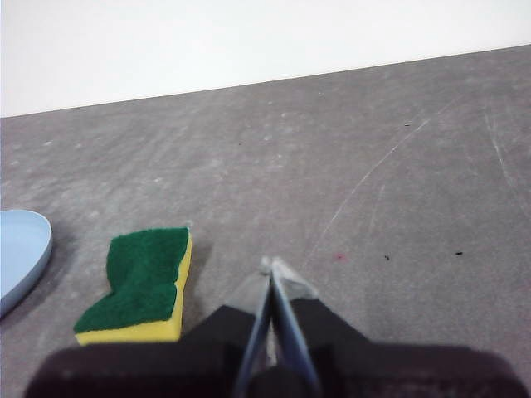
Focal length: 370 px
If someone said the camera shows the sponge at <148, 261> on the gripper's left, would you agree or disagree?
Agree.
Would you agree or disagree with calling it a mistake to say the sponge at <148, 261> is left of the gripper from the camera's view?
Disagree.
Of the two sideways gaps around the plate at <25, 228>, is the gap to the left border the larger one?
No.
